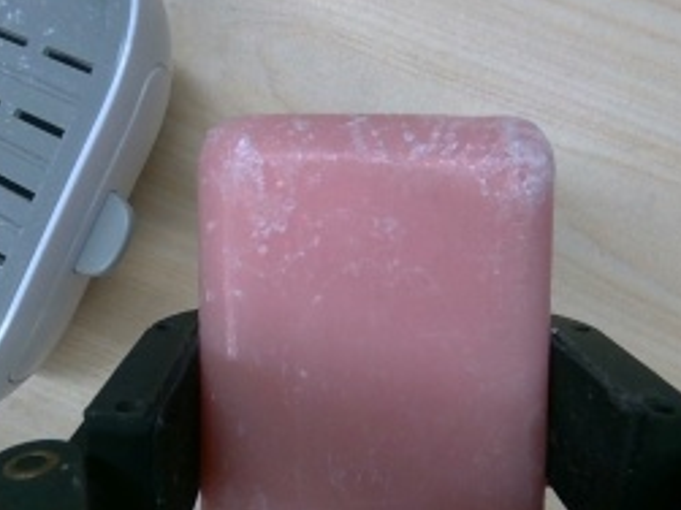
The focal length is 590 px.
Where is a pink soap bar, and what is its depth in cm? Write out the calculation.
Position in the image: (378, 215)
Edge pixels: (202, 368), (546, 368)
Size in pixels = 546 - 202 = 344 px
Actual size ≈ 4.6 cm
Depth = focal length * actual size / size in pixels = 590 * 4.6 / 344 = 7.9 cm
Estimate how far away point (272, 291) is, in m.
0.076
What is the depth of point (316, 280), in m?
0.076
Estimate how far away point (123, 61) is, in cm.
11.8
